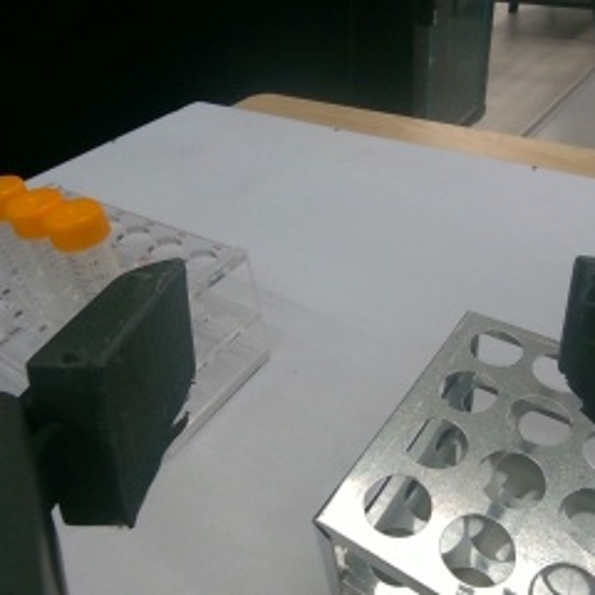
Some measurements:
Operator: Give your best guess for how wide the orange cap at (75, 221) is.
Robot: Something like 2.0 centimeters.
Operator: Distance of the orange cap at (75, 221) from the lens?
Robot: That's 18.7 centimeters.
